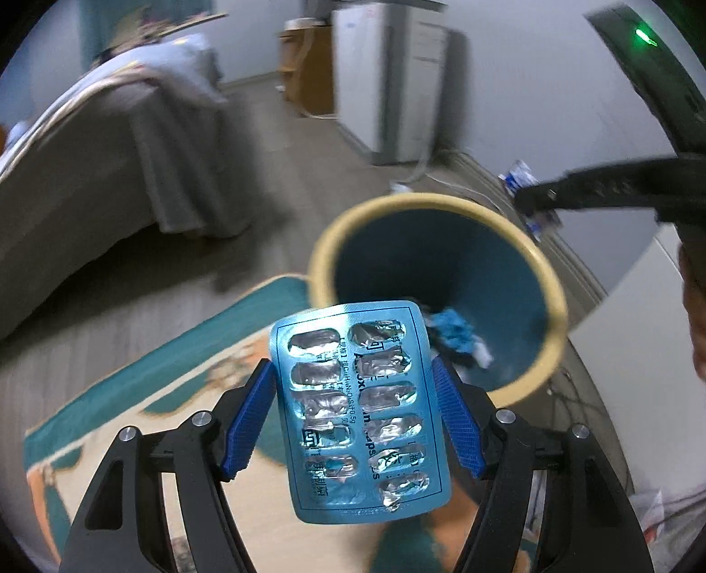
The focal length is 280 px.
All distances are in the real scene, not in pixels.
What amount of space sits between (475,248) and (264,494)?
0.357 metres

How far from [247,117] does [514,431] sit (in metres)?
1.683

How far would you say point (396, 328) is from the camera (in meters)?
0.117

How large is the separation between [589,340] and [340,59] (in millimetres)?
1149

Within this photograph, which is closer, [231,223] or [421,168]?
[231,223]

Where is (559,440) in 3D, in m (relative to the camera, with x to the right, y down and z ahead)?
(0.065, 0.048, 0.059)

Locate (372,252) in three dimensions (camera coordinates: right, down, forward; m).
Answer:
(0.024, -0.041, 0.339)

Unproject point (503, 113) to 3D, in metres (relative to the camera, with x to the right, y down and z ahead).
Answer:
(0.423, -0.491, 0.593)

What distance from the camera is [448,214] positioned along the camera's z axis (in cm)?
32.6

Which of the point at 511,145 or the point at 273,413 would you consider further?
the point at 511,145

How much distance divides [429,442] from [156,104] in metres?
0.603

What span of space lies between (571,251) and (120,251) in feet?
4.242

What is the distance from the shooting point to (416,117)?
0.777 meters

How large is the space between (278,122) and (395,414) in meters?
1.468

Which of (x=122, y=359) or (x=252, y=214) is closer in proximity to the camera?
(x=122, y=359)

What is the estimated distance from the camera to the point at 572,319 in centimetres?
51.4

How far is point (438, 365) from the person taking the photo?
0.105m

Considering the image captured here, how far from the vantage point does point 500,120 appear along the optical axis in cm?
61.3

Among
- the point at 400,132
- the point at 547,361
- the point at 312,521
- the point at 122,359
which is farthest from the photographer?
the point at 400,132

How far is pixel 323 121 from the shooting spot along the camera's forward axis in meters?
1.187

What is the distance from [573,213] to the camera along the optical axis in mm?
512

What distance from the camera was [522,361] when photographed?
24.7 cm

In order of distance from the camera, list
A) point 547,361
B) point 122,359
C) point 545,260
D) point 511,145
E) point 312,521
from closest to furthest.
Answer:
1. point 312,521
2. point 547,361
3. point 545,260
4. point 122,359
5. point 511,145
